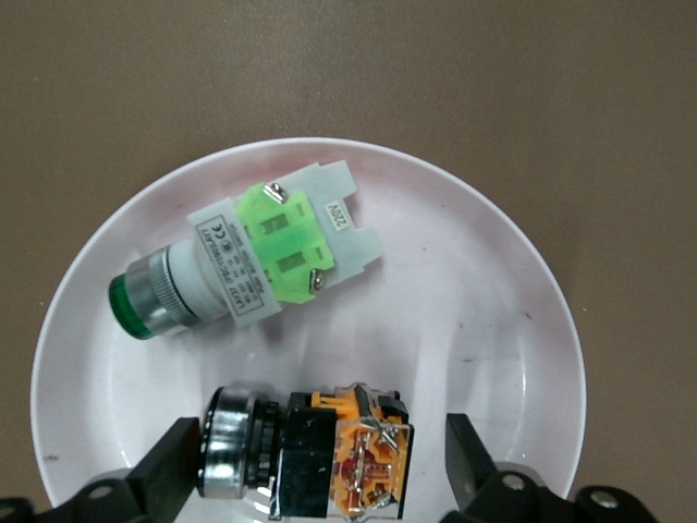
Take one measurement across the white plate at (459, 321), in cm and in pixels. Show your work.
Real size ≈ 17.2 cm
Edges: (47, 314), (577, 340)
Size in the image = √((577 − 47)² + (340 − 314)²) = 531 px
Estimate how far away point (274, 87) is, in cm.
14.4
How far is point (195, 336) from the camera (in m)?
0.153
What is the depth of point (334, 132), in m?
0.147
